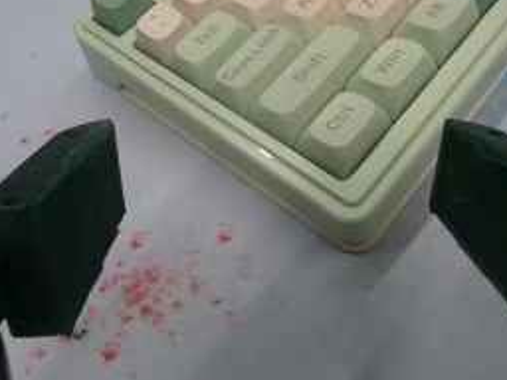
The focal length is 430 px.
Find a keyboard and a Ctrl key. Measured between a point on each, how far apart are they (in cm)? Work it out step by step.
Keyboard: pixel (304, 48), depth ≈ 13.6 cm
Ctrl key: pixel (337, 139), depth ≈ 11.4 cm
Gap in the image plane ≈ 3.1 cm
Depth gap = 13.6 − 11.4 = 2.2 cm
Straight-line distance = √(gap in the image plane² + depth gap²) = √(3.1² + 2.2²) = 3.8 cm
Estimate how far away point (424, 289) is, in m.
0.118
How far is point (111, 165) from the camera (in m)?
0.100
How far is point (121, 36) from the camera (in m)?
0.162
